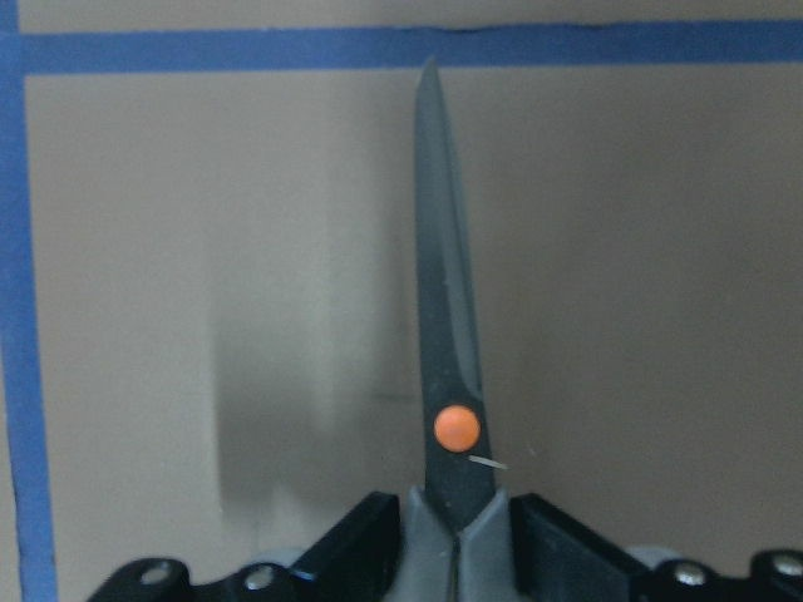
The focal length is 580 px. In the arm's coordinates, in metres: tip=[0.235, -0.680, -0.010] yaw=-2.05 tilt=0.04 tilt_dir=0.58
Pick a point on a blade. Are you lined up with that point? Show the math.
Blade: at (461, 488)
Where the gripper would land: (449, 511)
Offset right in the picture ≈ 0.001 m
Offset up in the picture ≈ 0.018 m
Picture right, in the arm's axes = (cos(yaw), sin(yaw)) = (cos(-2.05), sin(-2.05)) = (-0.461, -0.887)
Picture up, in the arm's axes = (-sin(yaw), cos(yaw)) = (0.887, -0.461)
Move = offset right · picture right + offset up · picture up = 0.001 · (-0.461, -0.887) + 0.018 · (0.887, -0.461) = (0.016, -0.009) m
Goal = tip + move = (0.235, -0.680) + (0.016, -0.009) = (0.251, -0.689) m
Distance to move = √(0.016² + (-0.009)²) = 0.018 m
Lined up (within 0.02 m)? 0.018 < 0.02, so yes
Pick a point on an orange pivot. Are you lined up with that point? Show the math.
Orange pivot: at (456, 423)
Where the gripper would land: (449, 511)
Offset right in the picture ≈ 0.000 m
Offset up in the picture ≈ 0.033 m
Picture right, in the arm's axes = (cos(yaw), sin(yaw)) = (cos(-2.05), sin(-2.05)) = (-0.461, -0.887)
Picture up, in the arm's axes = (-sin(yaw), cos(yaw)) = (0.887, -0.461)
Move = offset right · picture right + offset up · picture up = 0.000 · (-0.461, -0.887) + 0.033 · (0.887, -0.461) = (0.029, -0.015) m
Goal = tip + move = (0.235, -0.680) + (0.029, -0.015) = (0.264, -0.695) m
Distance to move = √(0.029² + (-0.015)²) = 0.033 m
Lined up (within 0.02 m)? 0.033 ≥ 0.02, so no
